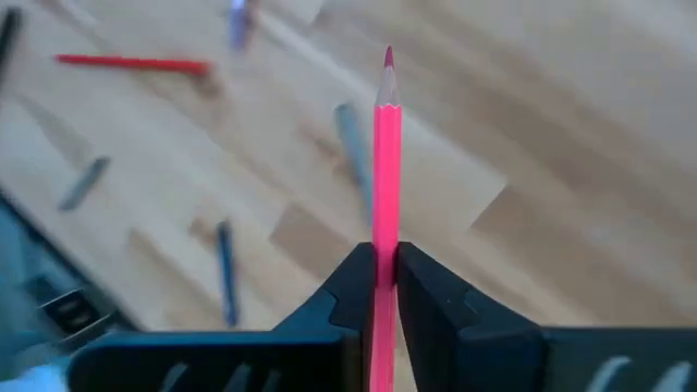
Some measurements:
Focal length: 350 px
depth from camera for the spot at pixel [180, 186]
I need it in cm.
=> Somewhere near 28.0 cm.
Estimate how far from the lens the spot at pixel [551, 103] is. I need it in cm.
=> 17.2 cm or so.
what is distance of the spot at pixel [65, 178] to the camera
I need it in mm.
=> It's 334 mm away.
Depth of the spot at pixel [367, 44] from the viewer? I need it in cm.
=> 19.9 cm from the camera.
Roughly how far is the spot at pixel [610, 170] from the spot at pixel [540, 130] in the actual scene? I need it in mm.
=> About 37 mm, straight-line.
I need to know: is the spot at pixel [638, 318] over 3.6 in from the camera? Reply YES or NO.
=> YES.
